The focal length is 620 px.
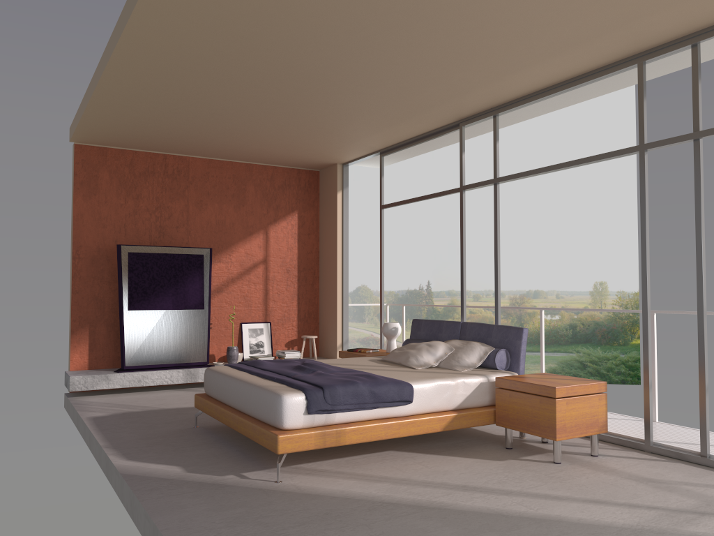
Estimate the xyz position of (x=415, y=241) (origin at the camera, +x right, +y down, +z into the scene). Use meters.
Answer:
(2.43, -1.12, 25.83)

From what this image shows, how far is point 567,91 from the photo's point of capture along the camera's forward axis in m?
5.64

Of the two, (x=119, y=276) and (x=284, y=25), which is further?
(x=119, y=276)

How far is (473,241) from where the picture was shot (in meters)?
25.4

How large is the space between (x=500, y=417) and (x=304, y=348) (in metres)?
4.86

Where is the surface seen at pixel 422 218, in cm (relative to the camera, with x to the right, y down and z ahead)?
(275, -208, 2583)

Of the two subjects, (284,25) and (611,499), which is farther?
(284,25)

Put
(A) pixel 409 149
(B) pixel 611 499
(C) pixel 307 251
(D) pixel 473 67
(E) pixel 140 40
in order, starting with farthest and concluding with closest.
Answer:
1. (C) pixel 307 251
2. (A) pixel 409 149
3. (D) pixel 473 67
4. (E) pixel 140 40
5. (B) pixel 611 499

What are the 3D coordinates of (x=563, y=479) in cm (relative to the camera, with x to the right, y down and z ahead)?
(138, 141, 413)

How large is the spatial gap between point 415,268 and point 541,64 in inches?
815

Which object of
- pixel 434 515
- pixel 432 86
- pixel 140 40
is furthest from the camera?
pixel 432 86

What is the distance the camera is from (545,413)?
4531 mm

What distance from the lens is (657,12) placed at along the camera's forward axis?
4.24m

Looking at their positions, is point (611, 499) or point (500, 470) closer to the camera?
point (611, 499)

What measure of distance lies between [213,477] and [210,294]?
435 cm

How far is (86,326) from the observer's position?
786cm

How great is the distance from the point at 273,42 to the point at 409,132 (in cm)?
292

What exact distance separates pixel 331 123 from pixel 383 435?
12.5 ft

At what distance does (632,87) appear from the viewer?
81.0 ft

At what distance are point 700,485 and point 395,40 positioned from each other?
12.3 feet

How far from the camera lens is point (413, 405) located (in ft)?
15.4

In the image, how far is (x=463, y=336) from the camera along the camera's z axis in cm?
607

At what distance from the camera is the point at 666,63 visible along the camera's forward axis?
517cm
